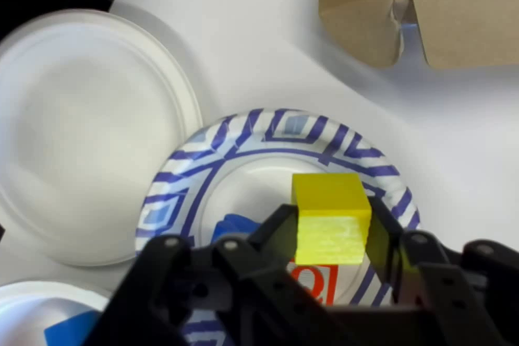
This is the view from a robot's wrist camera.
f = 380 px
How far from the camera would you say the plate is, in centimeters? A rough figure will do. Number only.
20
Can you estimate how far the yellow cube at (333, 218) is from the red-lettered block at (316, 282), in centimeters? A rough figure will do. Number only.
6
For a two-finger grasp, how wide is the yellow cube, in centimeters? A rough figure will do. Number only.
3
